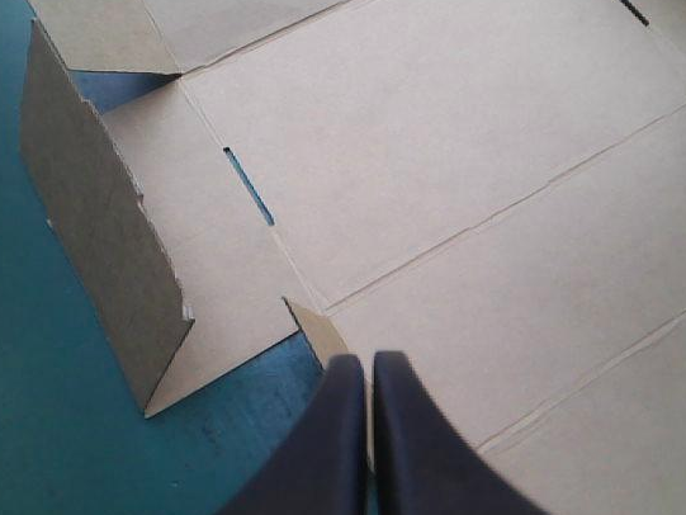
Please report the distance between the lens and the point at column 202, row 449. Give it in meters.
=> around 0.312 meters
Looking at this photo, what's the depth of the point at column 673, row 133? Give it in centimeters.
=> around 36.9 centimeters
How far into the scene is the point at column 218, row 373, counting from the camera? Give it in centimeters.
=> around 32.4 centimeters
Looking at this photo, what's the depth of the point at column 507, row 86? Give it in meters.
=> around 0.383 meters
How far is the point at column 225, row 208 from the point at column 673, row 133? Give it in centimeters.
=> around 26.8 centimeters
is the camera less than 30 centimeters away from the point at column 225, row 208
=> no
